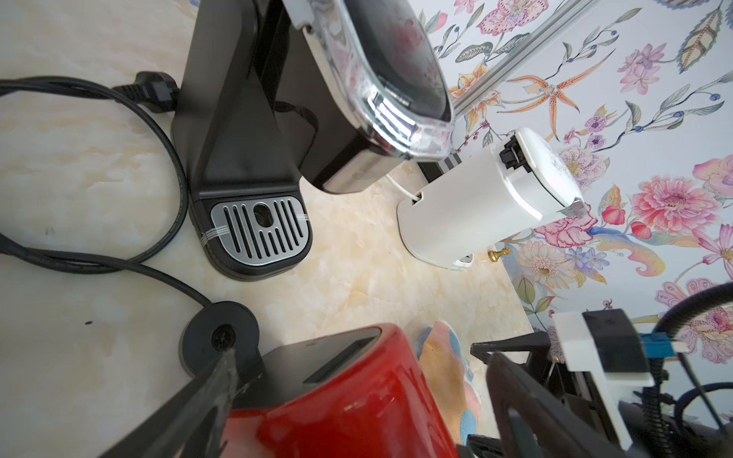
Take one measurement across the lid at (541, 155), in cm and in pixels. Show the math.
Actual span ≈ 12.2 cm
Edge pixels: (521, 127), (573, 202)
Apparent span = √((573 − 521)² + (202 − 127)²) = 91 px
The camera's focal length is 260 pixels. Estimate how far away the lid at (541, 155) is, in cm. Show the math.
Distance from the camera = focal length × actual span / apparent span = 260 × 12.2 / 91 = 34.9 cm
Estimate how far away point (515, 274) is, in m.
0.753
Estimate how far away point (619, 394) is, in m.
0.170
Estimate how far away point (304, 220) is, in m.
0.313
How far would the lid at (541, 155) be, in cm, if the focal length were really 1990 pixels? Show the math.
Distance from the camera = focal length × actual span / apparent span = 1990 × 12.2 / 91 = 266.8 cm
